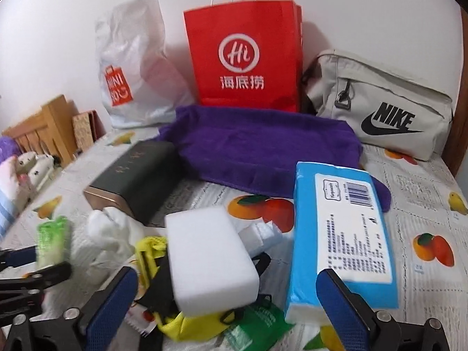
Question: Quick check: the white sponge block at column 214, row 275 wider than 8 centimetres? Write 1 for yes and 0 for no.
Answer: 0

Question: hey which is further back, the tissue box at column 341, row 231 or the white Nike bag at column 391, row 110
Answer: white Nike bag

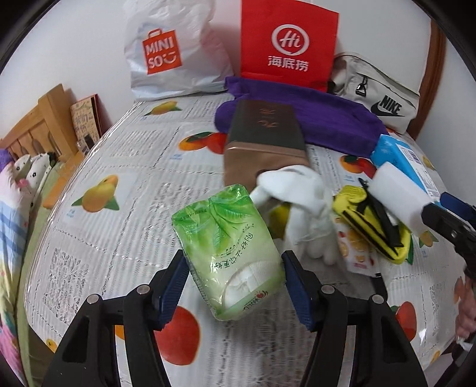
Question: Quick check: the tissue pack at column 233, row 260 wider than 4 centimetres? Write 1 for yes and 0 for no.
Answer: 1

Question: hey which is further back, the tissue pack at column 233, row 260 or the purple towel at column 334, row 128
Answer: purple towel

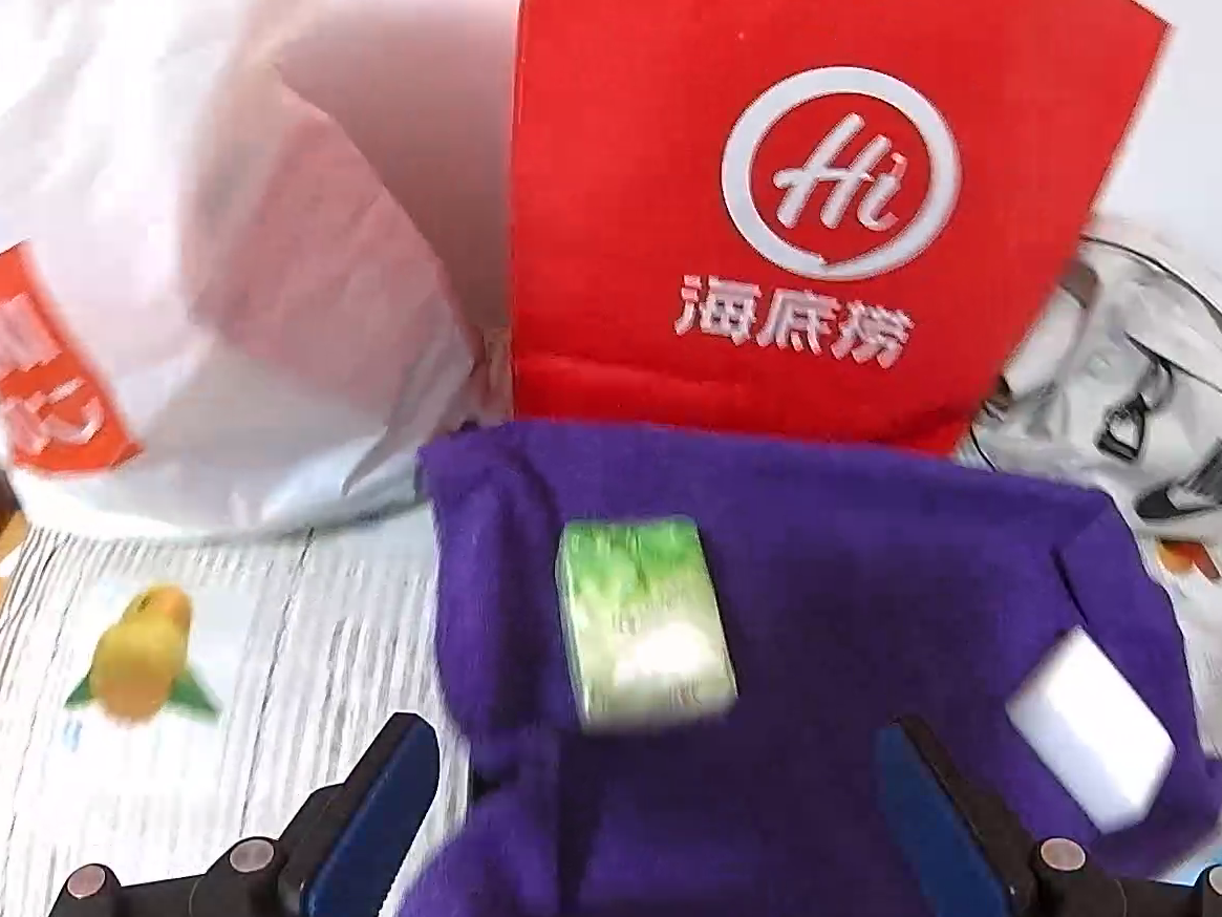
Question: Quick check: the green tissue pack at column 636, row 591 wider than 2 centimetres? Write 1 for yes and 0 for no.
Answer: 1

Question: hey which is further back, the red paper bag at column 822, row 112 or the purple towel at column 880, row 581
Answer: purple towel

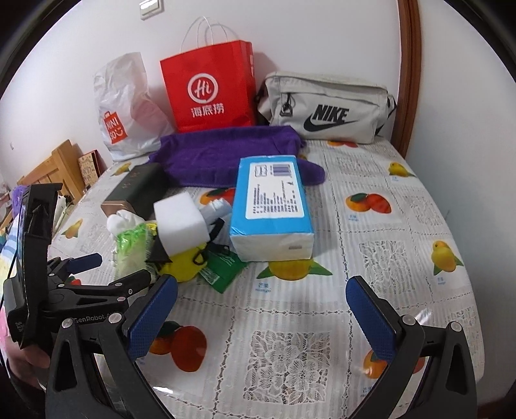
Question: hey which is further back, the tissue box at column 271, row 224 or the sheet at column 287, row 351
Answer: tissue box

